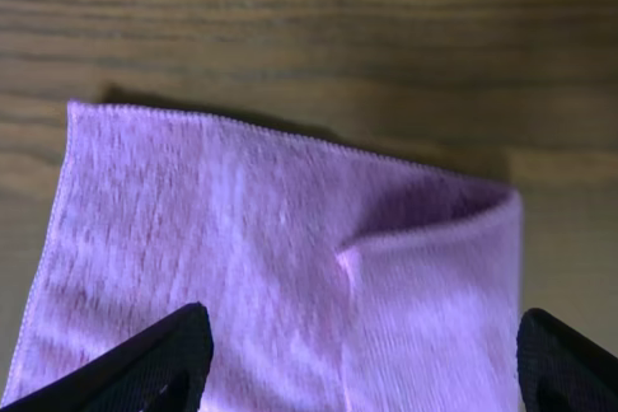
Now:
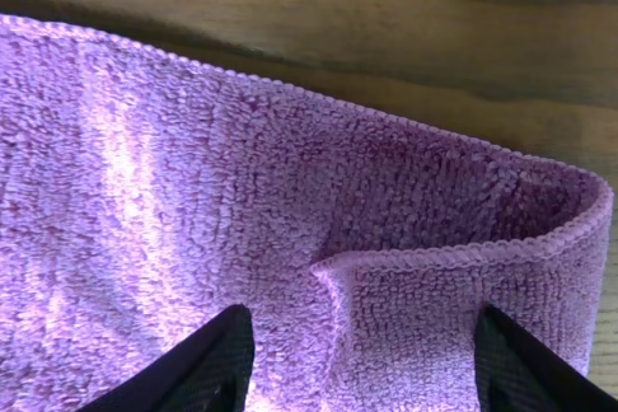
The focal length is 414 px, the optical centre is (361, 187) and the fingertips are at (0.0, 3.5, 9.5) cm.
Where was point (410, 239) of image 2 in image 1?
[395, 230]
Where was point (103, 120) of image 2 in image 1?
[214, 166]
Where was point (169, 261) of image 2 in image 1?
[249, 252]
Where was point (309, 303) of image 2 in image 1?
[333, 278]
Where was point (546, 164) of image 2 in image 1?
[478, 182]
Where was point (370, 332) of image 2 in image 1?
[371, 287]
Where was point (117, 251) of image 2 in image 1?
[216, 247]
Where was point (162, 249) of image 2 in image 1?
[244, 244]
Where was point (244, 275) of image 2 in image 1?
[295, 261]
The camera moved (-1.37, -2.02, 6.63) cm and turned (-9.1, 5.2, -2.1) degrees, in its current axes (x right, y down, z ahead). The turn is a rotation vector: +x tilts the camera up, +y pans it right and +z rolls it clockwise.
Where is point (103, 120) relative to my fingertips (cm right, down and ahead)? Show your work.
Match in image 1: (214, 166)
Lens distortion: small
Corrected for the turn = (214, 166) rotated by (9.1, -5.2, 2.1) degrees = (168, 90)
Disparity in x = 168 − 103 = 65 px
Pixels from centre = 168 − 361 = -193 px
Depth = (focal length × move right − pixels from centre × move ahead) / disparity = (414 × (-1.37) − (-193) × 6.63) / 65 = (-567.18 − (-1279.59)) / 65 = 712.41 / 65 = 11.0 cm
Right of the camera = (x − centre x) × depth / focal length = (103 − 361) × 11.0 / 414 = -6.9 cm
Down from the camera = (y − centre y) × depth / focal length = (120 − 187) × 11.0 / 414 = -1.8 cm
From the fingertips = (right, down, depth) − fingertips = (-6.9, -1.8, 11.0) − (0.0, 3.5, 9.5) = (-6.9, -5.3, 1.5) cm
Between the fingers? no
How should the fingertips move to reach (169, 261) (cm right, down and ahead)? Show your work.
Match in image 1: (249, 252)
Lens distortion: small
Corrected for the turn = (249, 252) rotated by (9.1, -5.2, 2.1) degrees = (208, 182)
Disparity in y = 182 − 261 = -79 px
Pixels from centre = 182 − 187 = -5 px
Depth = (focal length × move down − pixels from centre × move ahead) / disparity = (414 × (-2.02) − (-5) × 6.63) / (-79) = (-836.28 − (-33.15)) / (-79) = -803.13 / (-79) = 10.2 cm
Right of the camera = (x − centre x) × depth / focal length = (169 − 361) × 10.2 / 414 = -4.7 cm
Down from the camera = (y − centre y) × depth / focal length = (261 − 187) × 10.2 / 414 = 1.8 cm
From the fingertips = (right, down, depth) − fingertips = (-4.7, 1.8, 10.2) − (0.0, 3.5, 9.5) = (-4.7, -1.7, 0.7) cm
Between the fingers? maybe
